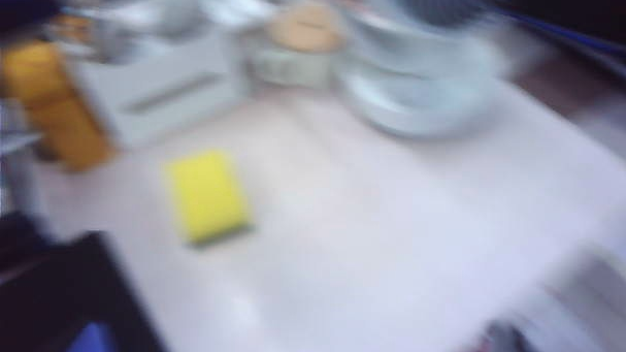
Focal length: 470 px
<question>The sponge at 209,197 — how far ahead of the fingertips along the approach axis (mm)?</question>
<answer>345mm</answer>
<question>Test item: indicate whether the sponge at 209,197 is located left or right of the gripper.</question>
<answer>left</answer>
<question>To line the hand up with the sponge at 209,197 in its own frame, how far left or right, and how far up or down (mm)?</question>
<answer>133mm to the left / 220mm down</answer>
